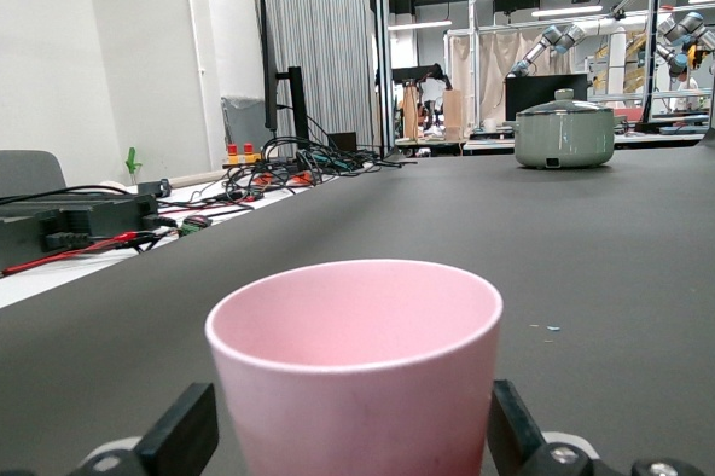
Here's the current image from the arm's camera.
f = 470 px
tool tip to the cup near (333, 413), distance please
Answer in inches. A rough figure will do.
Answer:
approx 3in
